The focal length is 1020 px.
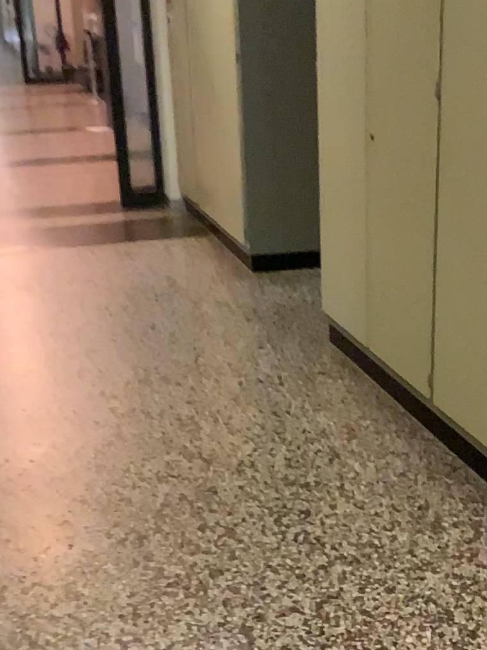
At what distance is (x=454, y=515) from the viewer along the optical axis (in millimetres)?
2934

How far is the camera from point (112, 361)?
4.42 m

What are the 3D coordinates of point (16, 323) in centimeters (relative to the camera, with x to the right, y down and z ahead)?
(-110, -1, 500)

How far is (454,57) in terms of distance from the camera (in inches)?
118

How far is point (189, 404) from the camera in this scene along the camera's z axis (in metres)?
3.91

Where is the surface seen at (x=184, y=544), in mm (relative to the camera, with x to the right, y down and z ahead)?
(-167, 625, 2888)

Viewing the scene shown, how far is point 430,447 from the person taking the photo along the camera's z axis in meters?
3.40

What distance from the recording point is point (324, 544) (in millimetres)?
2833

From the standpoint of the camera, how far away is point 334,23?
3930 mm

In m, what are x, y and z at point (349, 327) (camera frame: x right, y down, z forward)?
(0.43, 0.01, 4.22)

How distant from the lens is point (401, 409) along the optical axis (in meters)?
3.73

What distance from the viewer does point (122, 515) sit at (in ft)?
10.1
